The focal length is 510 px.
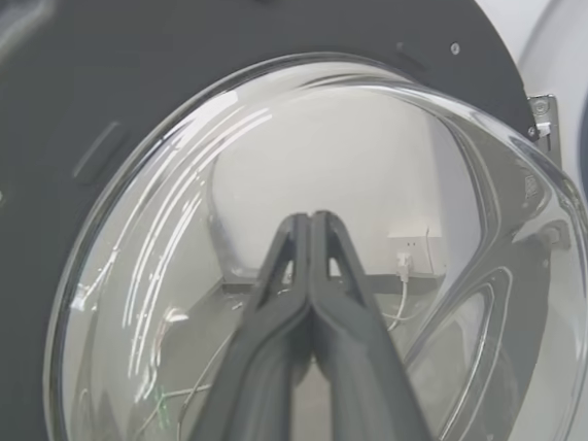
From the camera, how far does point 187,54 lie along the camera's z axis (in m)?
0.211

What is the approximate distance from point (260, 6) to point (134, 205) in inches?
4.21

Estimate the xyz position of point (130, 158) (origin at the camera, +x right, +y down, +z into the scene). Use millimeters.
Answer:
(-63, -24, 199)

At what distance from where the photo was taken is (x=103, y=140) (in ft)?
0.641

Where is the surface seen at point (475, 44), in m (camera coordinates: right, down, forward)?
(0.119, -0.116, 0.319)

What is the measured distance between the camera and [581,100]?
1.345 feet

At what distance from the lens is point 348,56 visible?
259 mm

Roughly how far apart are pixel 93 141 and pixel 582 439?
565 millimetres

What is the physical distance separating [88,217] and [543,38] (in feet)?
1.266

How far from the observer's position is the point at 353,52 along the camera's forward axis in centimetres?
26.2

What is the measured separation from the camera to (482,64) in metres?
0.326

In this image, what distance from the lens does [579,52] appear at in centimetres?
39.6

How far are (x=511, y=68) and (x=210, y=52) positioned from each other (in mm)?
233

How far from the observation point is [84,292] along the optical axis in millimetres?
191

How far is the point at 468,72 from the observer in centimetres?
32.0

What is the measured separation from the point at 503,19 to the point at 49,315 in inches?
15.08

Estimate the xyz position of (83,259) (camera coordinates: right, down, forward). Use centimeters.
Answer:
(-7.7, 1.4, 19.1)
